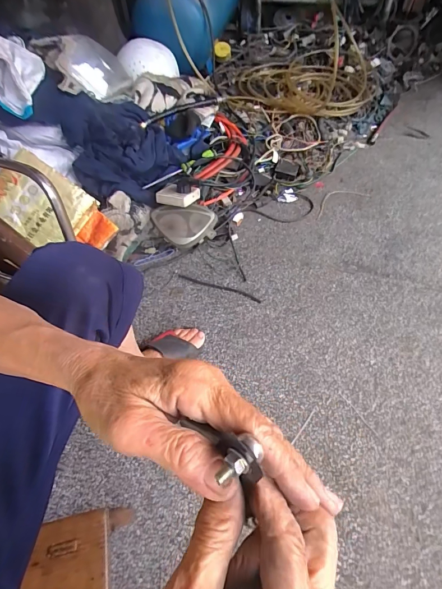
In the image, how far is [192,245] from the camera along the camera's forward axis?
0.891 meters

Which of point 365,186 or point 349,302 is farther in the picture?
point 365,186

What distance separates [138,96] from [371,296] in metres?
0.899

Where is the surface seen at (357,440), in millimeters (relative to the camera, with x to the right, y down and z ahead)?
(262, 280, 643)

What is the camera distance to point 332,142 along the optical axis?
1.072 meters

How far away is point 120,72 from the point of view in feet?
3.447

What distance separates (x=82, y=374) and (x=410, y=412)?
2.203 ft

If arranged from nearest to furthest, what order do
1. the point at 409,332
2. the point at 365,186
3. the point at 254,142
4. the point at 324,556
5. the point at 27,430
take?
the point at 324,556 → the point at 27,430 → the point at 409,332 → the point at 365,186 → the point at 254,142

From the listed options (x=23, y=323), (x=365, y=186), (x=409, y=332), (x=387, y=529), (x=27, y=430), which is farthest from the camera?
(x=365, y=186)

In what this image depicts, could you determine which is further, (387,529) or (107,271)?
(387,529)

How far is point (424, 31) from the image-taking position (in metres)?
1.400

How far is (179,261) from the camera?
901mm

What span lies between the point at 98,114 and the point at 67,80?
0.341ft

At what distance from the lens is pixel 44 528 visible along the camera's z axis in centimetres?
44.7

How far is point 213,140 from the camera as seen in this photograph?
3.343 feet

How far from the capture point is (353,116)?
113.2 cm

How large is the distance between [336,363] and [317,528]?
0.606 meters

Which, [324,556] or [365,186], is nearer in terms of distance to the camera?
[324,556]

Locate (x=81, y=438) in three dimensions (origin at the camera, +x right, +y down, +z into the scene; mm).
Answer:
(-289, 297, 690)

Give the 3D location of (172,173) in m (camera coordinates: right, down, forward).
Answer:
(-0.134, -0.335, 0.926)

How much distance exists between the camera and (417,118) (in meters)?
1.117

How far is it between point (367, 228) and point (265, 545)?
0.895 metres

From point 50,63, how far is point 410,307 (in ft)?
3.999
